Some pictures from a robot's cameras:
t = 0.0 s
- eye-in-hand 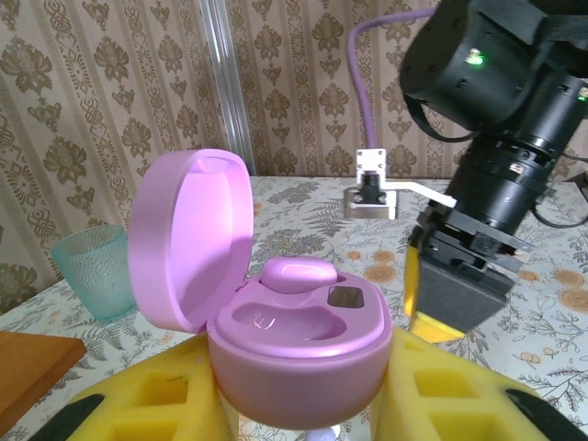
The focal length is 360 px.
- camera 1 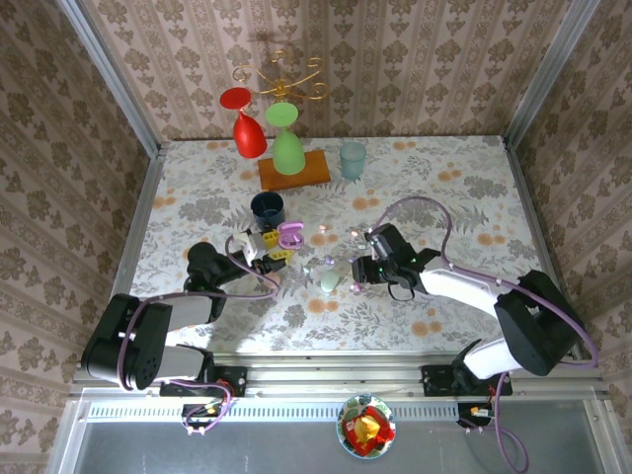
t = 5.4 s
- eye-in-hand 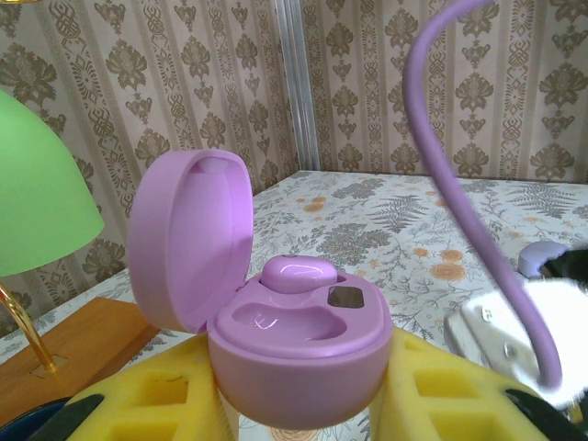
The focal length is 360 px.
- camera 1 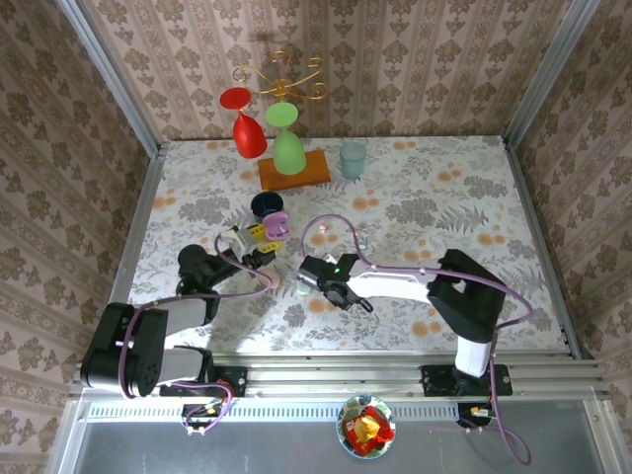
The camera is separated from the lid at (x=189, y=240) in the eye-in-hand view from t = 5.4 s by 3.4 in.
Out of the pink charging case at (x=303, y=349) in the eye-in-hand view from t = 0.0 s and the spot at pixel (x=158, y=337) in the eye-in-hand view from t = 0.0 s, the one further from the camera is the spot at pixel (x=158, y=337) in the eye-in-hand view from t = 0.0 s.
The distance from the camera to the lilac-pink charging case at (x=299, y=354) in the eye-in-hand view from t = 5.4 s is 2.4 in.
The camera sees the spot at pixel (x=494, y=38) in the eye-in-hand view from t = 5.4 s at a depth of 25.1 in.
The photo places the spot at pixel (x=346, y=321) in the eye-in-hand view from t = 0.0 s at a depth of 2.9 in.
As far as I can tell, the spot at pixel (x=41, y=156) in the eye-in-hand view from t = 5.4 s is 8.1 in from the camera.
